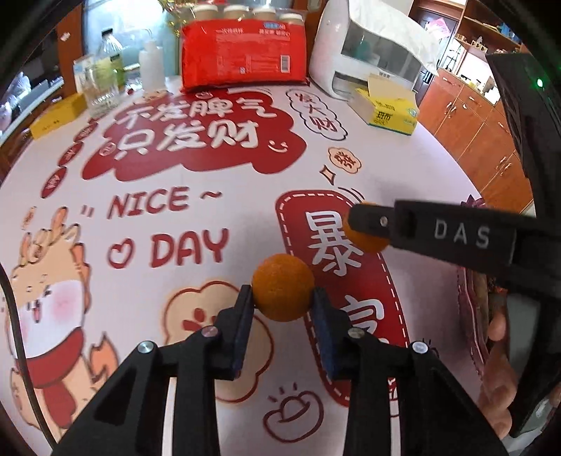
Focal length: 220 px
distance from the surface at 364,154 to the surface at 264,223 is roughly 21 cm
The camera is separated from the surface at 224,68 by 31 cm.
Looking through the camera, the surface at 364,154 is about 29 cm away.
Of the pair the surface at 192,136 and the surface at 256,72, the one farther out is the surface at 256,72.
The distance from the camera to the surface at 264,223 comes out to 19 cm.
